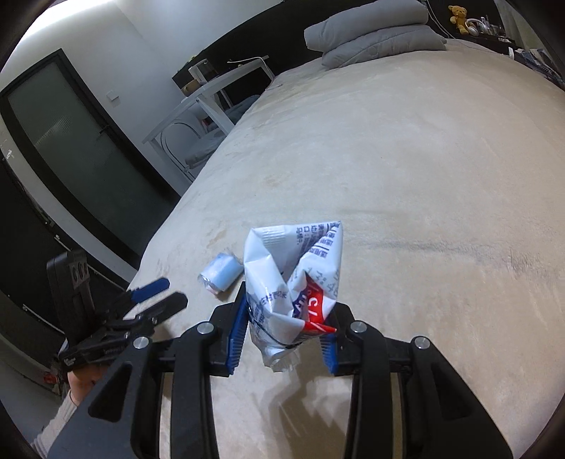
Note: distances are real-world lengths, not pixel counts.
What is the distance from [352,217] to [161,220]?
1.652 meters

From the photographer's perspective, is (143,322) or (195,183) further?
(195,183)

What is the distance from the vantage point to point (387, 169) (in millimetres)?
234

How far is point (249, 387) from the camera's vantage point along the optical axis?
0.163 m

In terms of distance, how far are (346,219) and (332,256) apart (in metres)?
0.158

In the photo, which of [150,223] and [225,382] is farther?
[150,223]

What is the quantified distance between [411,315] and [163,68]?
247.0 centimetres

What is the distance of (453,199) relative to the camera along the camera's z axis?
163mm

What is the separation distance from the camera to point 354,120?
1.153 ft

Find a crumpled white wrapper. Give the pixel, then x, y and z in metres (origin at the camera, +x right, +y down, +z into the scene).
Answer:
(295, 282), at (0.005, 0.017, 0.073)

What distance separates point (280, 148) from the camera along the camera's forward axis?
1.355 feet

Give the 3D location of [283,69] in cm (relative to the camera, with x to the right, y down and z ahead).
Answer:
(2.8, -130.3, 135.6)

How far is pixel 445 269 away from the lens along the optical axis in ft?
0.452

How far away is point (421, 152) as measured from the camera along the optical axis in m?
0.219

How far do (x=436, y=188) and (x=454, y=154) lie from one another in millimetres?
72

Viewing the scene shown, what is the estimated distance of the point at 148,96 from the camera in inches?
53.25

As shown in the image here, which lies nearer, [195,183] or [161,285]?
[161,285]

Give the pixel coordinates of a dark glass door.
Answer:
(71, 141)

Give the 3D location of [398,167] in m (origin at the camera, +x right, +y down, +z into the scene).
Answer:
(0.145, -0.081, 0.227)
